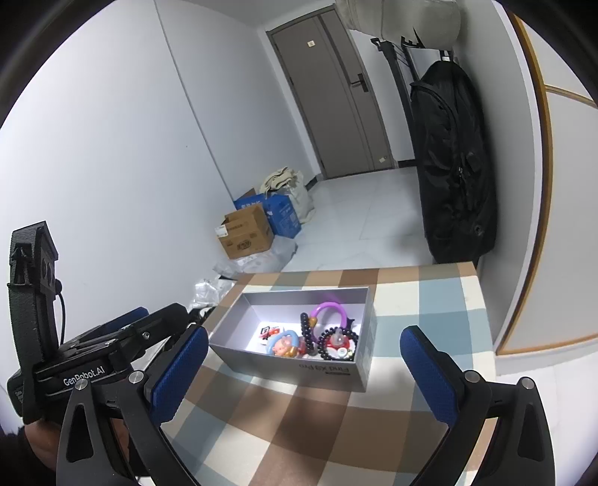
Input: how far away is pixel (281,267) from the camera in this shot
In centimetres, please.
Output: Approximately 125.7cm.
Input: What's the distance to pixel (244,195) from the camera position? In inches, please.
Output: Pixel (244,195) sits about 60.1in away.
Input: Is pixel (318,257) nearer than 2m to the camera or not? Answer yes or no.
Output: Yes
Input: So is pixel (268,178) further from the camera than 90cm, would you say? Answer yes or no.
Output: Yes
